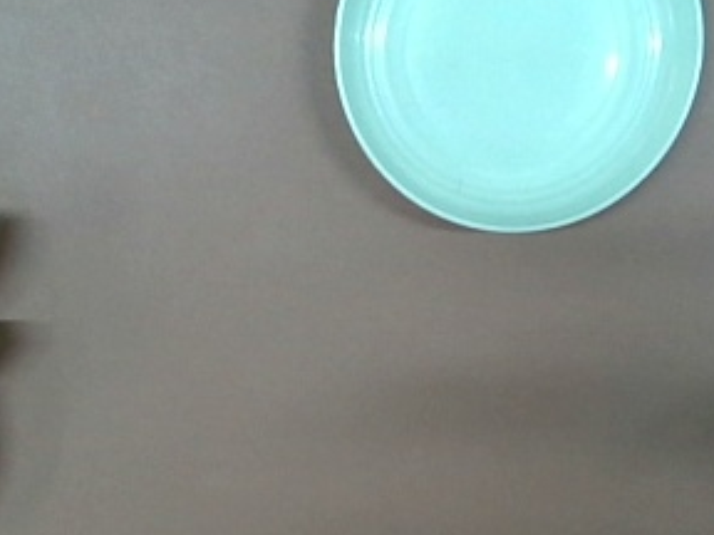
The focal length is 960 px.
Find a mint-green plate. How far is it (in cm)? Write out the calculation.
Position in the image: (519, 18)
Endpoints: (335, 42), (702, 42)
Apparent span = 702 − 335 = 367 px
Physical span ≈ 19.7 cm
Depth = focal length × physical span / apparent span = 960 × 19.7 / 367 = 51.5 cm
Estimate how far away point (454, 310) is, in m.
0.565
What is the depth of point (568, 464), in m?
0.583
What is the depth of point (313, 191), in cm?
55.1
